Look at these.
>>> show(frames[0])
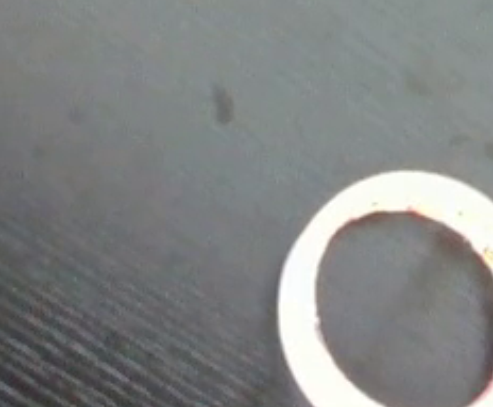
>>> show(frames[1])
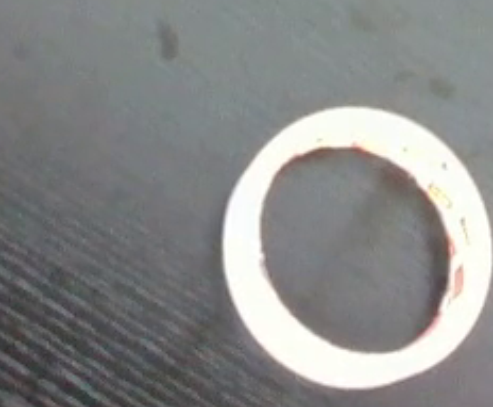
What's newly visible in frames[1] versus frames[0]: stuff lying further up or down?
down
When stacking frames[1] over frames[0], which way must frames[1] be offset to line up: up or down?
down
